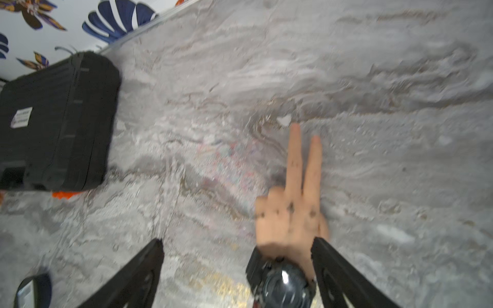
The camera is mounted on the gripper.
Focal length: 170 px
Query: To aim at the watch located at (282, 282), where should the TCP go, across and up or down in cm?
Result: 4.0 cm right, 8.6 cm down
Query: By how much should the gripper move forward to bring its tips level with the watch located at (282, 282) in cm?
Result: 3.0 cm
